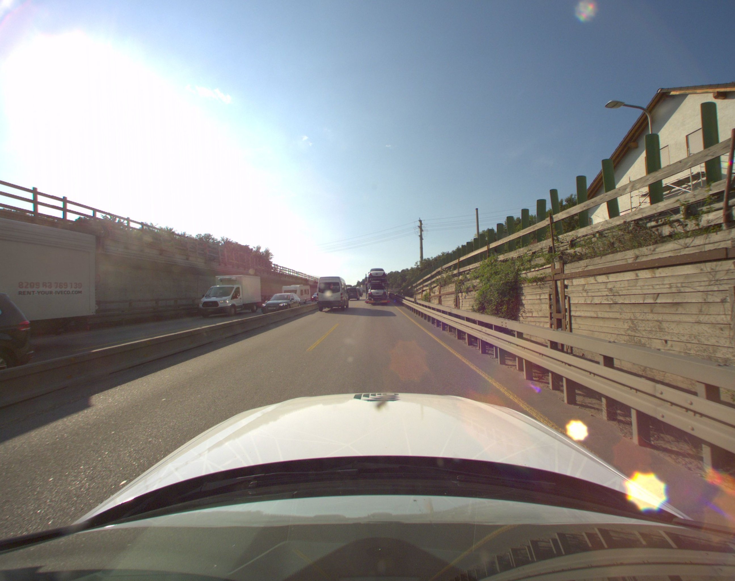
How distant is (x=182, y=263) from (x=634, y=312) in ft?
85.9

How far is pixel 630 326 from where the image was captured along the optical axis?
3.99m

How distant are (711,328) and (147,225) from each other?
24.7m

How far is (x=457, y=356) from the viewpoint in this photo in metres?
6.38

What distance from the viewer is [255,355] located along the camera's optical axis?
675cm

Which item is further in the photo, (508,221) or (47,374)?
(508,221)

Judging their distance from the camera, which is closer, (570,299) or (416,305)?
(570,299)

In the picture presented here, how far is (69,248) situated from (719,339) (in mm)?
13870

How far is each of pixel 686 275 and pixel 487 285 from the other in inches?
175

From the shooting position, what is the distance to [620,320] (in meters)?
4.19

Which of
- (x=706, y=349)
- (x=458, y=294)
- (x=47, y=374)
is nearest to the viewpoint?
(x=706, y=349)

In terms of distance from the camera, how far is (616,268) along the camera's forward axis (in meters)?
4.20

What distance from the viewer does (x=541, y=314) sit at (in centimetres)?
614

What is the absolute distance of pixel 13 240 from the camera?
22.6 feet

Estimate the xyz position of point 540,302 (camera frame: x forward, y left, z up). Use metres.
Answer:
(6.17, -3.78, -0.31)

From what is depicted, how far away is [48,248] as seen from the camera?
24.7 feet

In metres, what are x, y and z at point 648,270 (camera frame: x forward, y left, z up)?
(3.74, -3.75, 0.25)

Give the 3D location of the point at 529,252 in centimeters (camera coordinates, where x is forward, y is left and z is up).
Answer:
(746, -426, 97)

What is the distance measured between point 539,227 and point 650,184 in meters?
2.25

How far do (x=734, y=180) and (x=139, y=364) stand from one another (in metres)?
9.81

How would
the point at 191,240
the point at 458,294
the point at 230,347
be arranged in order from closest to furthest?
the point at 230,347 < the point at 458,294 < the point at 191,240

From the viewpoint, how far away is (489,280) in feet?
28.0

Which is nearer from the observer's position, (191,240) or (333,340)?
(333,340)
